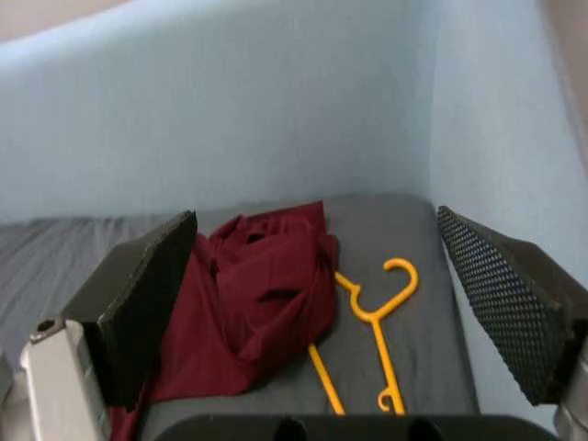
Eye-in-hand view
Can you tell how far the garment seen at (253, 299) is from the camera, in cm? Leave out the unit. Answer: 43.8
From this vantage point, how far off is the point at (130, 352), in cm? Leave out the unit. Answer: 7.9
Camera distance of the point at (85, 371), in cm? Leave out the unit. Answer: 6.5
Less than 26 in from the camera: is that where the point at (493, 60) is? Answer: yes
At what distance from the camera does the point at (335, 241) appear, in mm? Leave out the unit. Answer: 548
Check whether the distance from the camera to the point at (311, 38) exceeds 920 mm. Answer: no
